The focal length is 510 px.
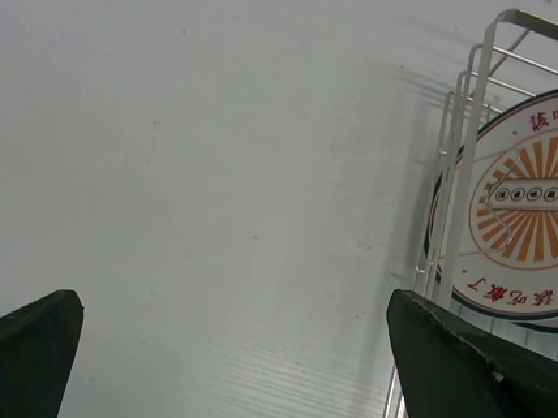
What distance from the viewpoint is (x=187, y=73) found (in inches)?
17.05

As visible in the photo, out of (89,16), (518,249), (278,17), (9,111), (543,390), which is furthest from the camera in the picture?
(278,17)

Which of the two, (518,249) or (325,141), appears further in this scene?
(325,141)

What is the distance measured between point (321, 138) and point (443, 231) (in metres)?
0.126

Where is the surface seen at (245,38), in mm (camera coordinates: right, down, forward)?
(-30, -149, 457)

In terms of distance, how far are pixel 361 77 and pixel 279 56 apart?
76mm

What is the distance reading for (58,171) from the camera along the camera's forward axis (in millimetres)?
381

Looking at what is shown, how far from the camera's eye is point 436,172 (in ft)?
1.487

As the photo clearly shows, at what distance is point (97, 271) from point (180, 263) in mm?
61

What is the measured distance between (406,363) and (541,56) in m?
0.493

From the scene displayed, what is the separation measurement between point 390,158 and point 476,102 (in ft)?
0.306

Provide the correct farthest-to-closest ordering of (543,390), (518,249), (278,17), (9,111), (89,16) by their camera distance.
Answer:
(278,17), (89,16), (9,111), (518,249), (543,390)

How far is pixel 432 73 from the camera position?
0.489m

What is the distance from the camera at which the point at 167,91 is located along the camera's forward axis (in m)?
0.423

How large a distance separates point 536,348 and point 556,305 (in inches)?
5.07

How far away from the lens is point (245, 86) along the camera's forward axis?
441 mm

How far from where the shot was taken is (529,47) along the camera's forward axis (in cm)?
52.7

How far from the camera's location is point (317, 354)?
37.8 cm

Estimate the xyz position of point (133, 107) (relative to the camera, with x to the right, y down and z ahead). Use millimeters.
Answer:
(-118, -82, 412)

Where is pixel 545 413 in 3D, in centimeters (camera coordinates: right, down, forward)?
(3.7, 2.8, 7.0)

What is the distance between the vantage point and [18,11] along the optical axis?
0.419 m

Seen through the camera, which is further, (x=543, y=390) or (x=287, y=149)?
(x=287, y=149)

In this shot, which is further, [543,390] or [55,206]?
[55,206]
